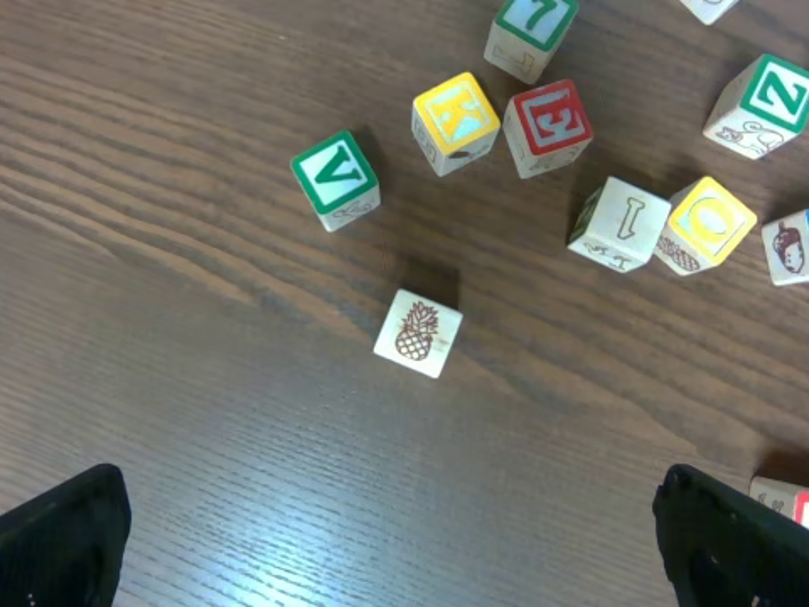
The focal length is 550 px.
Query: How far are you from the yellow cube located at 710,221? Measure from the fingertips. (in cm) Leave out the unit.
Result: 21.1
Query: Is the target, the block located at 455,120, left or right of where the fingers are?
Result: right
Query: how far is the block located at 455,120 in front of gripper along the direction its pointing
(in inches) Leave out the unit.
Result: 7.2
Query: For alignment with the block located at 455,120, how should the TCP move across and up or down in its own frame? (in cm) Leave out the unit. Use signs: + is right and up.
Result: (3.1, 3.8)
